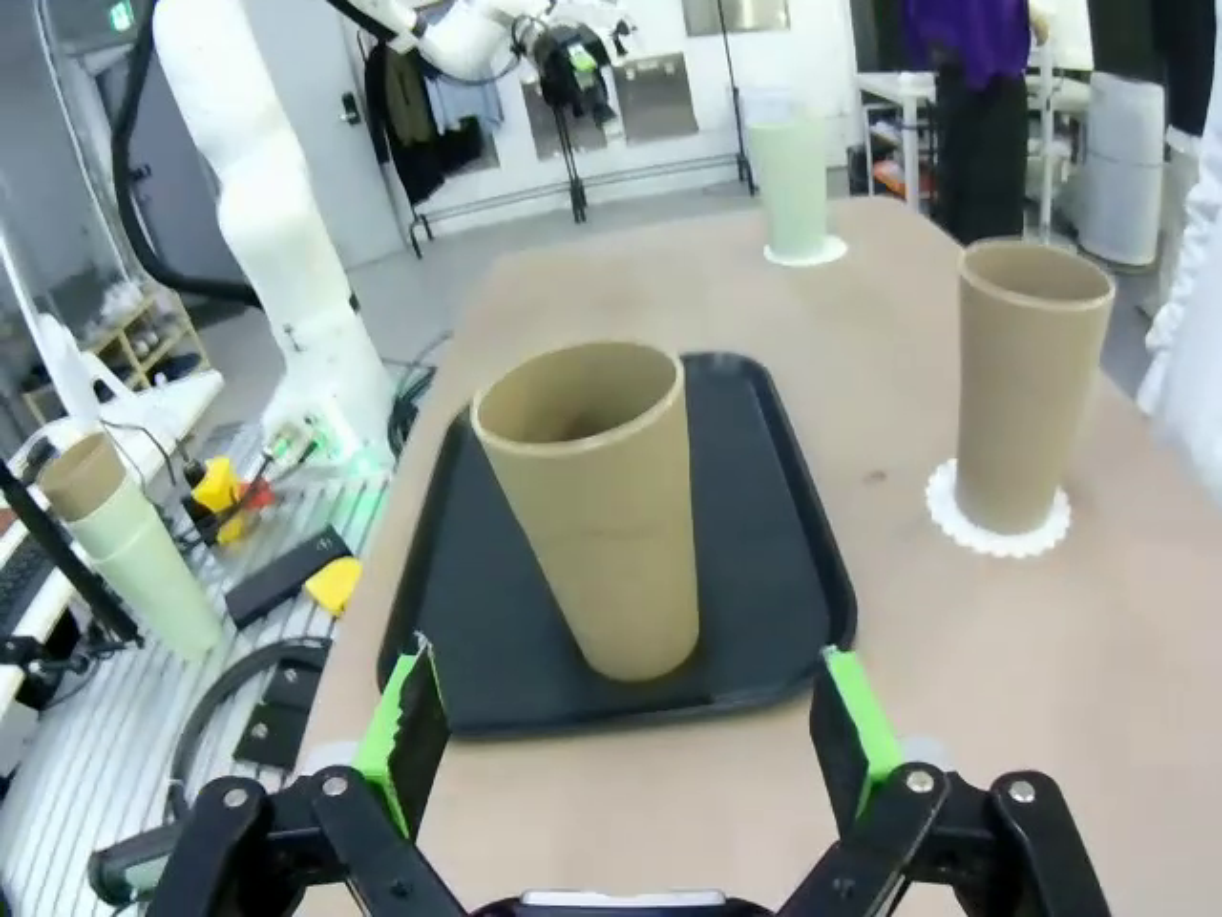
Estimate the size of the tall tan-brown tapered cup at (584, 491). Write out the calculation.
True size ≈ 16.0 cm
Opposite edges: (575, 345), (595, 668)
Size in pixels = sqrt((595 - 575)^2 + (668 - 345)^2) = 324 px
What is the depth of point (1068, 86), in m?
2.15
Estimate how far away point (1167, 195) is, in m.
2.10
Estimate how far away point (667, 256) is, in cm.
80.7
